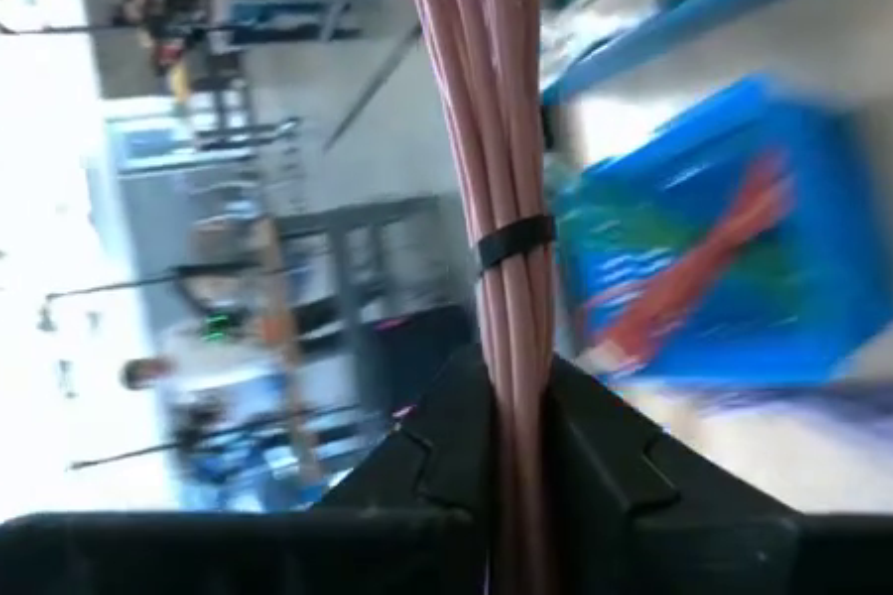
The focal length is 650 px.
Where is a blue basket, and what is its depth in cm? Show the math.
Position in the image: (741, 344)
Endpoints: (662, 130), (810, 382)
Size in the image = sqrt((810 - 662)^2 + (382 - 130)^2) = 292 px
Actual size: about 11.6 cm
Distance from the camera = focal length * actual size / size in the image = 650 * 11.6 / 292 = 25.8 cm
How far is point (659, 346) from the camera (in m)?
0.31
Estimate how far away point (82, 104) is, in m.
3.55
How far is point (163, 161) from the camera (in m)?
3.70
